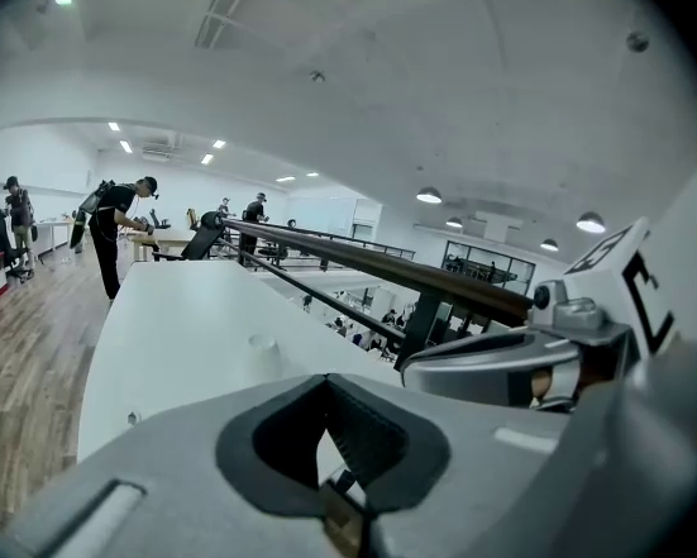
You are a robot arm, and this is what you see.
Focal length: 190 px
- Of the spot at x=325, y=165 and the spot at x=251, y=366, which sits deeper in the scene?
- the spot at x=325, y=165
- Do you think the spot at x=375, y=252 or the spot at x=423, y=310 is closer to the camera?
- the spot at x=423, y=310
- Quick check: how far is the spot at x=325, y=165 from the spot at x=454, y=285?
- 367.4cm
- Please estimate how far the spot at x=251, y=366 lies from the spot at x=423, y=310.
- 43.3cm
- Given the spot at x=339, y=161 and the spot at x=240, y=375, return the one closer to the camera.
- the spot at x=240, y=375
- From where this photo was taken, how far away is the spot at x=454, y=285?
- 44.1cm
